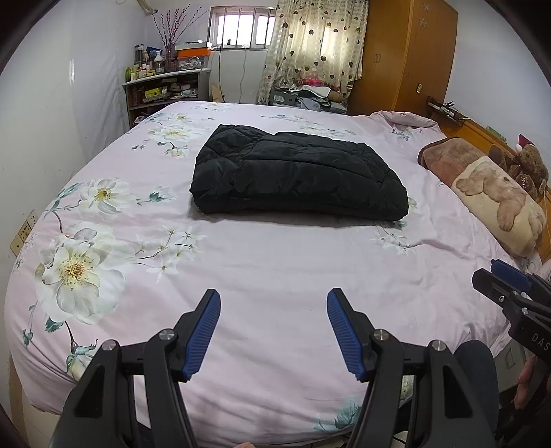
**Are the camera and the bed near (276,262) separated by more than 810 millimetres?**
no

**Let me know the depth of the surface at (342,81). (Unit: mm) A rough figure will do. Don't use digits.**
one thousand five hundred ninety-six millimetres

**The surface at (224,106) nearer to the lens than the surface at (189,348)?**
no

